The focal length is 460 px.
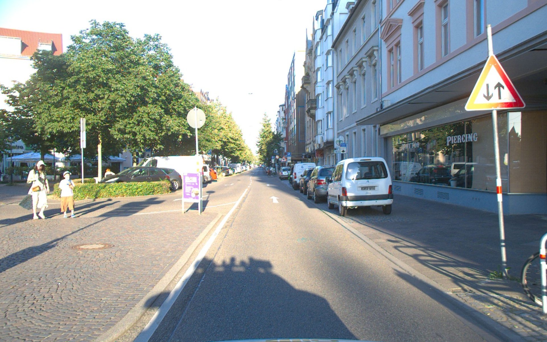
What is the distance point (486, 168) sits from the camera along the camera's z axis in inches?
559

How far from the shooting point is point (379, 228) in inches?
462

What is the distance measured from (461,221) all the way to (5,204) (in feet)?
56.4

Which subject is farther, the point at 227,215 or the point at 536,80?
the point at 227,215

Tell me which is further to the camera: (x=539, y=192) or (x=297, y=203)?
(x=297, y=203)

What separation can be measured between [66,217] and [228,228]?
5.18m

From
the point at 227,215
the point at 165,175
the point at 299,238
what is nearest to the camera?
the point at 299,238

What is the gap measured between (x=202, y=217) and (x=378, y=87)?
16.7 meters

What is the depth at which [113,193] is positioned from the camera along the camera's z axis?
2154 cm

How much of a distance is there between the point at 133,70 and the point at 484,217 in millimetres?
21015

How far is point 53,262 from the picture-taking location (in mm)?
7257

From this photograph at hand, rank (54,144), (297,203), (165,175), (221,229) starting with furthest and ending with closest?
(54,144)
(165,175)
(297,203)
(221,229)

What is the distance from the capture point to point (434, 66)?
59.9 feet

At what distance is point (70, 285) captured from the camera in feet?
19.4

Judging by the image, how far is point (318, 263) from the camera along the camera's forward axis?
7641mm

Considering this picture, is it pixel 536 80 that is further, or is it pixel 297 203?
pixel 297 203

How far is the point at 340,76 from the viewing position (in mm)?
39938

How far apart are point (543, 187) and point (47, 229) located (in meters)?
13.0

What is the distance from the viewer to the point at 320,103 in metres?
50.9

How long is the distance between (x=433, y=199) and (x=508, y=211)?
5.71 meters

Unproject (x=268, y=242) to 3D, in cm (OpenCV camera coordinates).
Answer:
(-20, 147, 955)

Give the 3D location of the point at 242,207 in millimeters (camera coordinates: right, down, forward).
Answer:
(-1417, 1492, 18222)

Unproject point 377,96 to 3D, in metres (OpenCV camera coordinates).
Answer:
(5.90, -4.05, 27.21)
